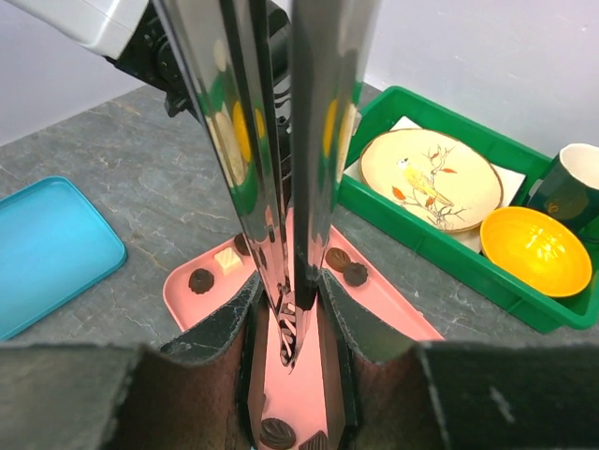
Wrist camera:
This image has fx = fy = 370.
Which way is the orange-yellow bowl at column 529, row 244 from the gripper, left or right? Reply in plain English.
The lateral correction needed for the orange-yellow bowl at column 529, row 244 is to the right.
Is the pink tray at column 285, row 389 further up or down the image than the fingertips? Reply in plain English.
The pink tray at column 285, row 389 is further down in the image.
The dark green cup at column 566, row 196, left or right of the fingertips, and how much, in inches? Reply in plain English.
The side-to-side move that centers the gripper on the dark green cup at column 566, row 196 is 12.8 in to the right.
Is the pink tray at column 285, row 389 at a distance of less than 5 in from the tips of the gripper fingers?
No.
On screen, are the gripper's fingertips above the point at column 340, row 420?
Yes.
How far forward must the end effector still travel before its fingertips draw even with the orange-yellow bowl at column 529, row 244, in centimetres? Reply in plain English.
In the gripper's forward direction, the gap from the tips to the orange-yellow bowl at column 529, row 244 measures 19.3 cm.
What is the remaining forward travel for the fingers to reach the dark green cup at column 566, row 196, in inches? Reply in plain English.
The along-axis distance from the fingertips to the dark green cup at column 566, row 196 works out to 8.8 in.
